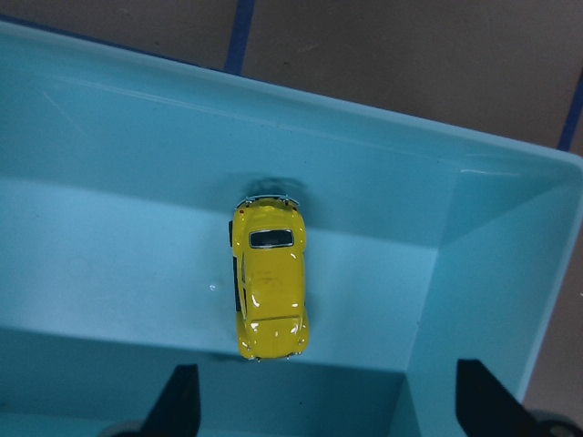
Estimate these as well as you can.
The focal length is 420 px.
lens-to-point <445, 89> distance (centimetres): 28
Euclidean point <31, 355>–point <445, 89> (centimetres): 32
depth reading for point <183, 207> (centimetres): 26
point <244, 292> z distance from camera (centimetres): 25
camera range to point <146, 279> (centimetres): 27
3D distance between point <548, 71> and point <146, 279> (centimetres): 30
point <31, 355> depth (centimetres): 27
